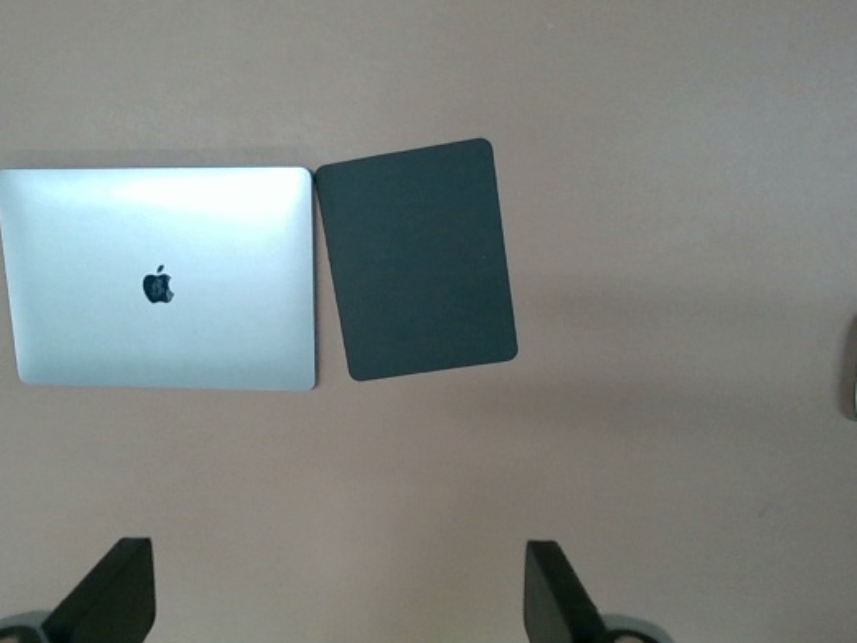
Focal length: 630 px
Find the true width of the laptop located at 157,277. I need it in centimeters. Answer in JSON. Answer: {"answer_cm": 20.8}
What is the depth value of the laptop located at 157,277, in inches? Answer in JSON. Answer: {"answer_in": 23.6}
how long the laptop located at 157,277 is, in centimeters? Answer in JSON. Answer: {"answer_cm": 30.1}
